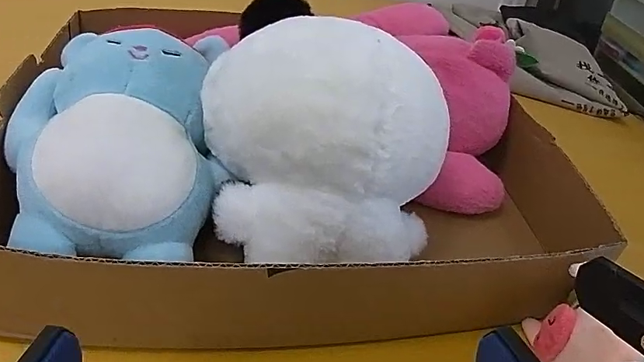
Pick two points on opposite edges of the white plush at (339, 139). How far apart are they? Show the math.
Physical size ~ 15.2 cm
Edge pixels: (206, 141), (448, 138)
Size in the image = sqrt((448 - 206)**2 + (141 - 138)**2) = 242 px
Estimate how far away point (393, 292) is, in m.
0.256
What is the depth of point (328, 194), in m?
0.266
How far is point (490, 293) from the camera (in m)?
0.277
